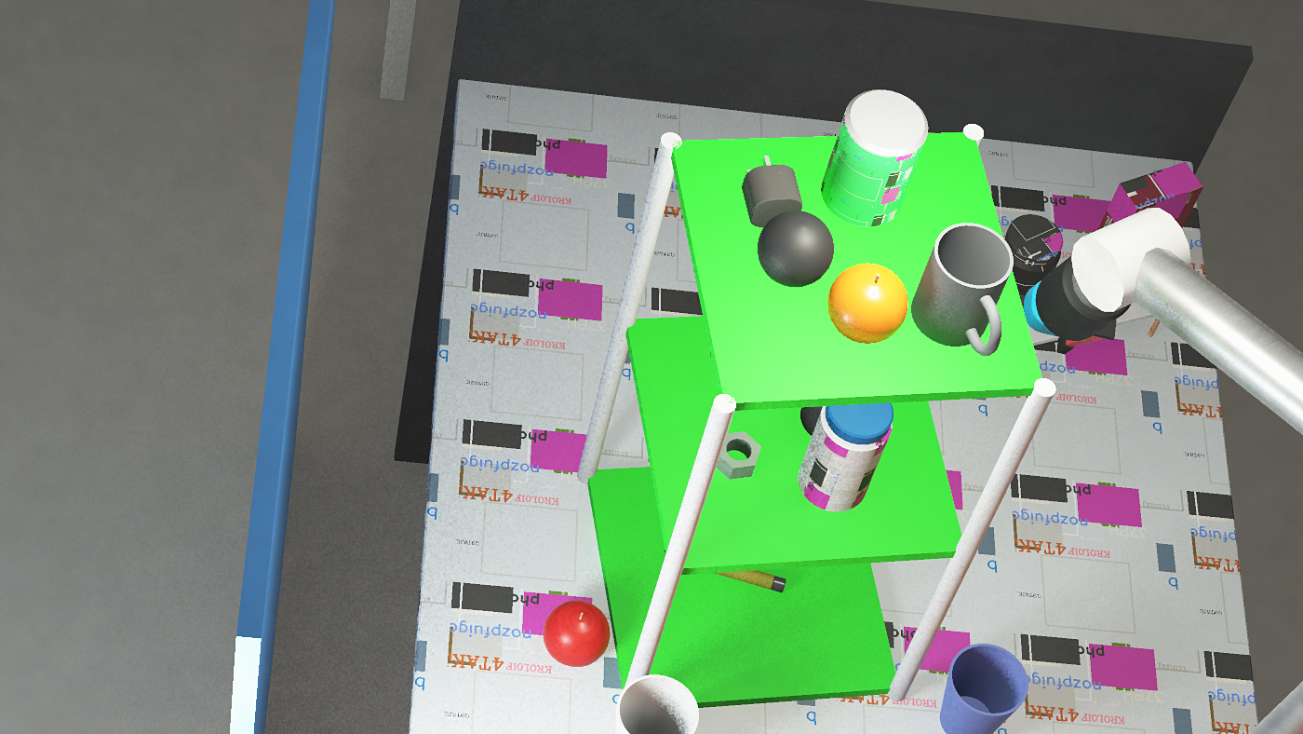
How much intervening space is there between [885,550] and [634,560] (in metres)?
0.368

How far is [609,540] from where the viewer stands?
2.923 m

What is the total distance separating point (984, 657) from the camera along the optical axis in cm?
284.4

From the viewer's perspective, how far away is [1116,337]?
319.3 cm

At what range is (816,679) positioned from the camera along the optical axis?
9.411 ft

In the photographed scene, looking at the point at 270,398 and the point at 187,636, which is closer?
the point at 270,398

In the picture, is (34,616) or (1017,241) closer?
(1017,241)

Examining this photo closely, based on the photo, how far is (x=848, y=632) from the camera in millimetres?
2905

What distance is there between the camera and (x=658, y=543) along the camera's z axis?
2931 mm

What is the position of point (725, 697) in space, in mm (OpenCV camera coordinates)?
(75, 336, 2841)

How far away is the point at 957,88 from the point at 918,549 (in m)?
0.797

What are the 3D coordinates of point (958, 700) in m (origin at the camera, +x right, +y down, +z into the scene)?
(0.307, 0.334, 2.795)

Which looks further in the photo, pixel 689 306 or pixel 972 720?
pixel 689 306

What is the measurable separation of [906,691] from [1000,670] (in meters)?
0.100

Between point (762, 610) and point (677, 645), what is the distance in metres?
0.103

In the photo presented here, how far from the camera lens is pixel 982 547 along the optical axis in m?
3.005

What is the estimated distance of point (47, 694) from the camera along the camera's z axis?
3.659m

